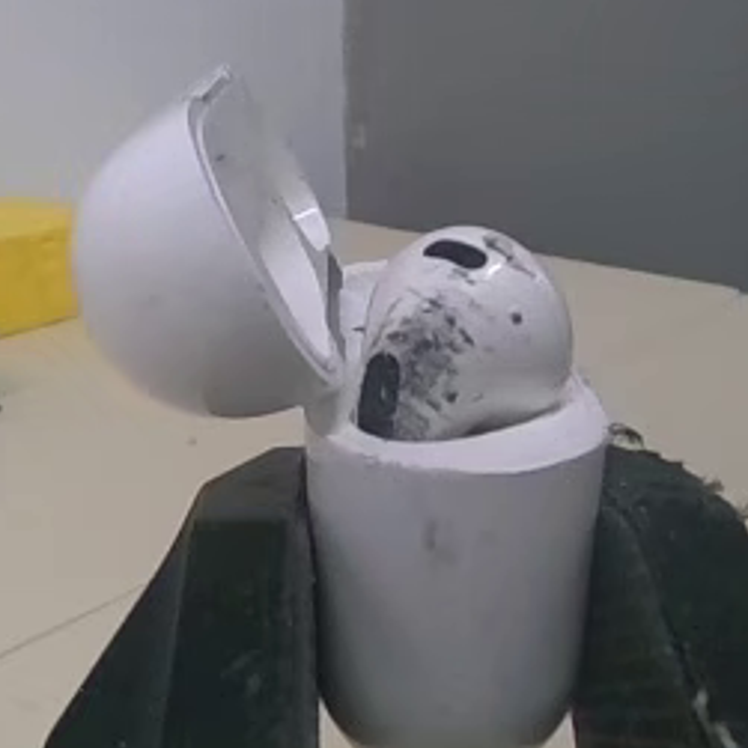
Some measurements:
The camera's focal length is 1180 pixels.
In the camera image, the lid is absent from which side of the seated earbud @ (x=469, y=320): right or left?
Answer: right
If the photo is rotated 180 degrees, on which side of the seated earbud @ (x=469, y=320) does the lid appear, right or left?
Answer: right
